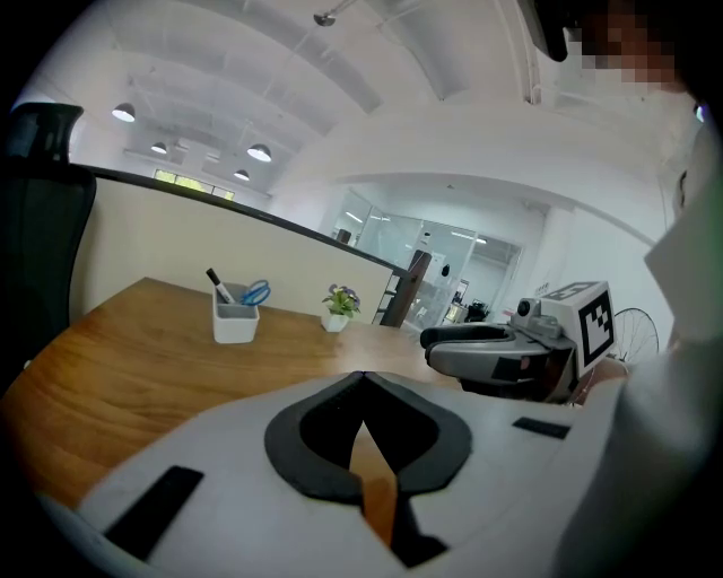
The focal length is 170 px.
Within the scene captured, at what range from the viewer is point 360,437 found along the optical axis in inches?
8.55

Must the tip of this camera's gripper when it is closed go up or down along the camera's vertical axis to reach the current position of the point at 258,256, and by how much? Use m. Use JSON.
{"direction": "up", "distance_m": 0.163}

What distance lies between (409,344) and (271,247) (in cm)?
64.9

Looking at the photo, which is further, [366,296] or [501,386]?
[366,296]

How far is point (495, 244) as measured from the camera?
2751 millimetres

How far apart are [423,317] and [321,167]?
3833mm

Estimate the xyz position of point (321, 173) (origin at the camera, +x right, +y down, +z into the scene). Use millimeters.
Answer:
(-822, -2369, 3085)

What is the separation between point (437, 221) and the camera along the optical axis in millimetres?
3226

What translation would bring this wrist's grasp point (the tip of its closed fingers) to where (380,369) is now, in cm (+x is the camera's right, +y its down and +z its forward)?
(4.2, 16.4, 31.4)

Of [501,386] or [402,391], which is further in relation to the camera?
[501,386]

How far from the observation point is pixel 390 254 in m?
3.932

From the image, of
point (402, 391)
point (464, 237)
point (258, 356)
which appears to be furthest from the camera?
point (464, 237)

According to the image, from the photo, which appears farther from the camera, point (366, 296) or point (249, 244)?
point (366, 296)

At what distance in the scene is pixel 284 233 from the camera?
0.587 meters

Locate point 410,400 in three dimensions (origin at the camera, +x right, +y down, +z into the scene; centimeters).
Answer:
(2.3, 5.2, 6.9)

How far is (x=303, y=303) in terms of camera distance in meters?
0.749

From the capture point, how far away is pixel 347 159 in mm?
2604

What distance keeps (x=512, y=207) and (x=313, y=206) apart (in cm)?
388.2

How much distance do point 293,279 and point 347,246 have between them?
32.1 centimetres

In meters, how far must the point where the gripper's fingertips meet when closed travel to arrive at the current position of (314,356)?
0.314

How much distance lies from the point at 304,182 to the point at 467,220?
3589mm

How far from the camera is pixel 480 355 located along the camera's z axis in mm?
114

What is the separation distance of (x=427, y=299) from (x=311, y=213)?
9.952ft

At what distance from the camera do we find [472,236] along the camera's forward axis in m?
2.905

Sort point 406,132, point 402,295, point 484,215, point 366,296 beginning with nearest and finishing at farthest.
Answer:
1. point 366,296
2. point 402,295
3. point 406,132
4. point 484,215

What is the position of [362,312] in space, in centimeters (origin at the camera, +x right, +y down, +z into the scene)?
(0.5, 16.0, 110.3)

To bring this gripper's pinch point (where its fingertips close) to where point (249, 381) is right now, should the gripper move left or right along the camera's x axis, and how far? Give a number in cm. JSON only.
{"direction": "left", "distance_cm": 19.8}
